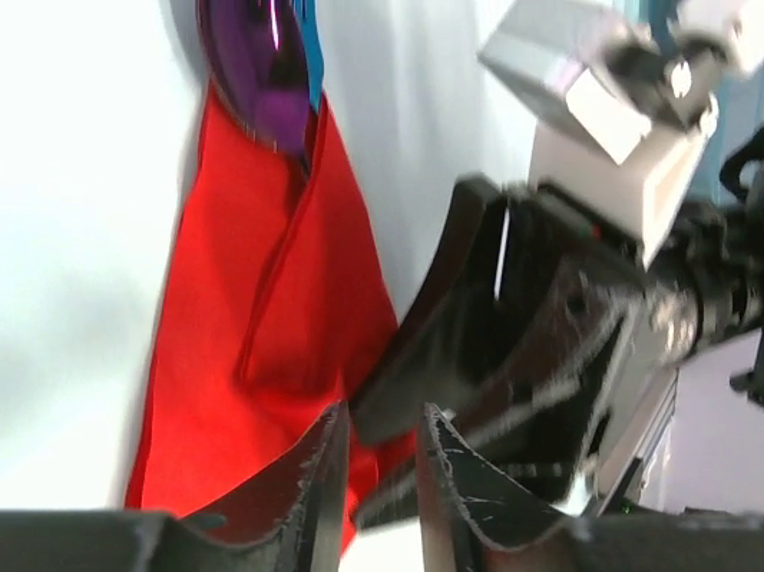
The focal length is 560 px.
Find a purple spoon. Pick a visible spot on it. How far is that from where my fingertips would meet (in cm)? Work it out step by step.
Where the fingertips would meet: pixel (379, 415), depth ≈ 14.9 cm
Purple spoon: pixel (252, 36), depth ≈ 15.9 cm
Forward = object depth - fingertip depth = 15.9 - 14.9 = 1.0 cm
Right of the fingertips ≈ -3.6 cm
Down from the fingertips ≈ -10.7 cm
Total distance = √(forward² + right² + down²) = √(1.0² + (-3.6)² + (-10.7)²) = 11.3 cm
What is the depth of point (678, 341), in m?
0.206
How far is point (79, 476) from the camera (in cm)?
16.2
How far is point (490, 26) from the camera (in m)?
0.296
